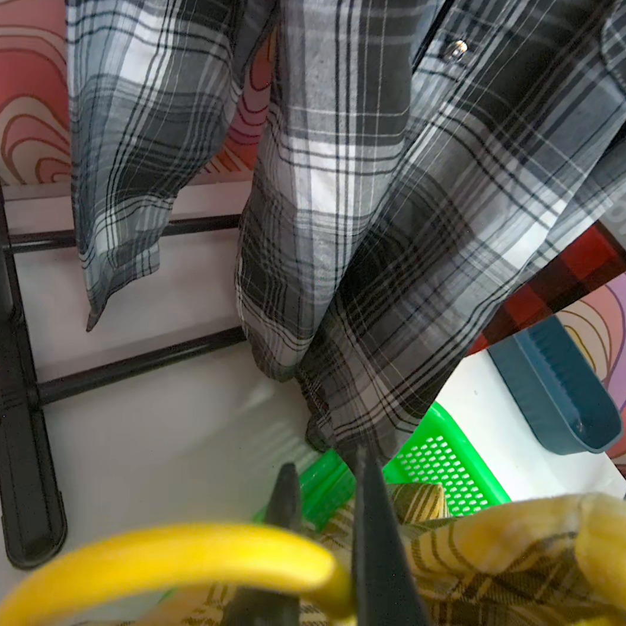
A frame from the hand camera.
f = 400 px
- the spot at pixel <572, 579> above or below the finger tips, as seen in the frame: Below.
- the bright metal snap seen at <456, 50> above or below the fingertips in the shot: Above.
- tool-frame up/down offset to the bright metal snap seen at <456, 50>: Up 88 millimeters.
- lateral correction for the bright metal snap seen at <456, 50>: Right 88 millimeters.
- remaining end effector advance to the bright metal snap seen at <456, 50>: 195 millimeters.
